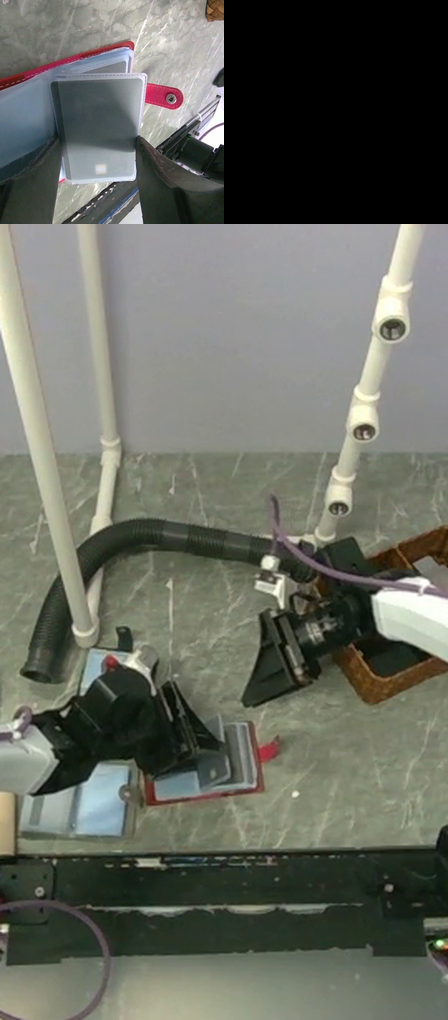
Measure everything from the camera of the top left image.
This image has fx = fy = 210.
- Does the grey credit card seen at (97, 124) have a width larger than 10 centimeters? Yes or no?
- no
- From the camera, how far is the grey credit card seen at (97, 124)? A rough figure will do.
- 5 inches
